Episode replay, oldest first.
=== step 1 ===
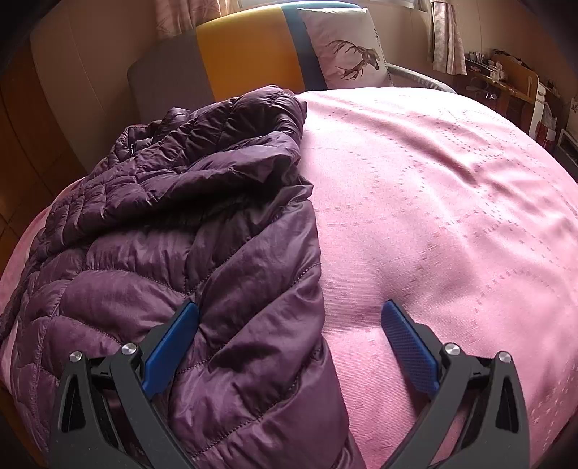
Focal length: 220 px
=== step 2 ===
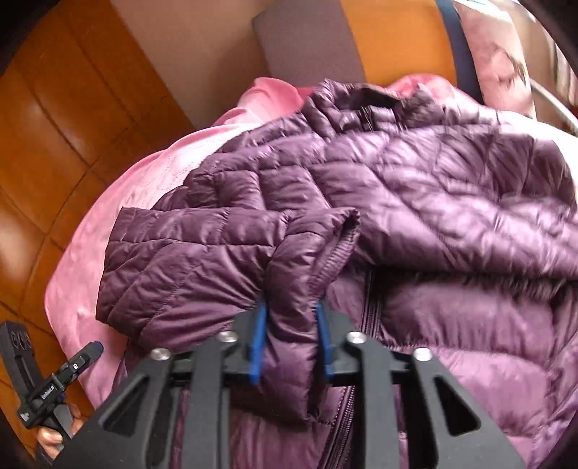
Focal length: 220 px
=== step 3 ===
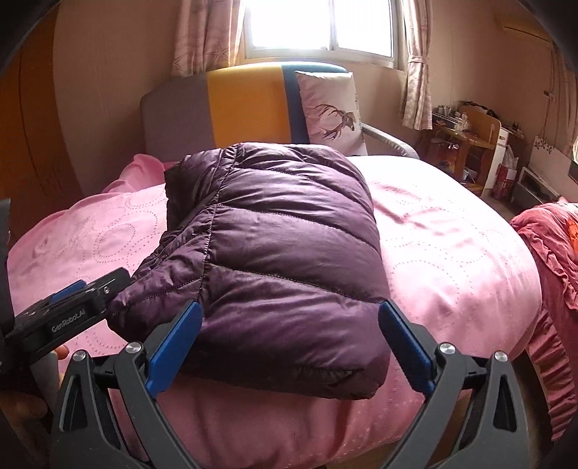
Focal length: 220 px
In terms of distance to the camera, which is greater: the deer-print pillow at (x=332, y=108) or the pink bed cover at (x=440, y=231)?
deer-print pillow
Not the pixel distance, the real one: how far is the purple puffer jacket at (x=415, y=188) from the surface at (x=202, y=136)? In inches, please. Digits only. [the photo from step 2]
15.6
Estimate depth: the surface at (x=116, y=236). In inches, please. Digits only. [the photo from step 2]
6.0
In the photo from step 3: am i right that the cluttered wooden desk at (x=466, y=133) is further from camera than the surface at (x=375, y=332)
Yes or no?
Yes.
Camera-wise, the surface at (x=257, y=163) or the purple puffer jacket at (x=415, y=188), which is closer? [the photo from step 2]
purple puffer jacket at (x=415, y=188)
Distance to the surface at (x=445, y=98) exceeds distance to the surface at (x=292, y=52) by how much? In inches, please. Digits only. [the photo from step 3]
12.1
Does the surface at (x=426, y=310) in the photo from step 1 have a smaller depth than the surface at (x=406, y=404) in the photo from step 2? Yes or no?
No.
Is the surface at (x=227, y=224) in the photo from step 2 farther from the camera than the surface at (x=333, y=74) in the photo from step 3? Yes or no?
No.
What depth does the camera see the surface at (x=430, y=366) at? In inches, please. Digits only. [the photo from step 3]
2.3
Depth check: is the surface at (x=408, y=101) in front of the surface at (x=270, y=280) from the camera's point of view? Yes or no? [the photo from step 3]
No.
